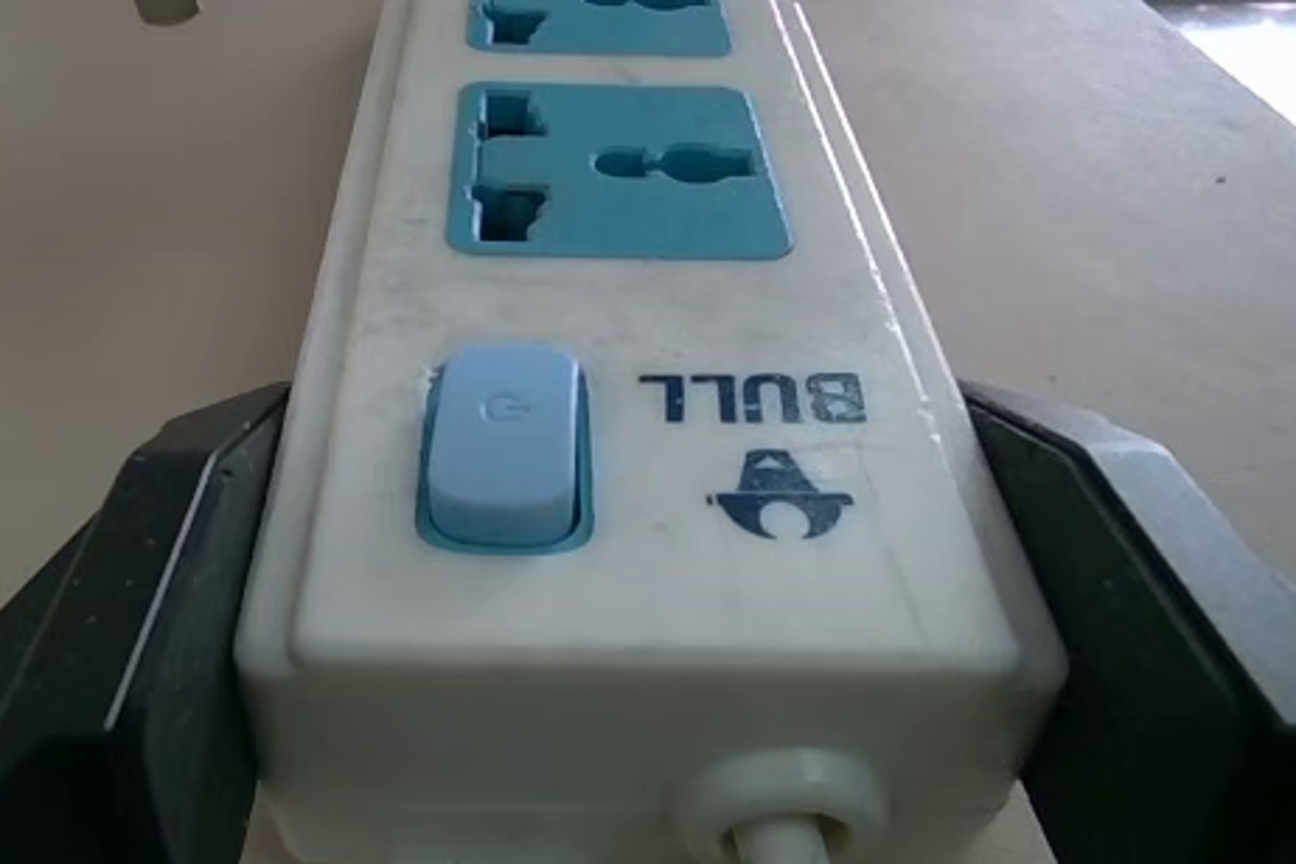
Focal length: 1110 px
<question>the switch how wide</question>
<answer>0.4 inches</answer>
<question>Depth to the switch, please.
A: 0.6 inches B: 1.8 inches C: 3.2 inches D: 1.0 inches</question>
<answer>C</answer>
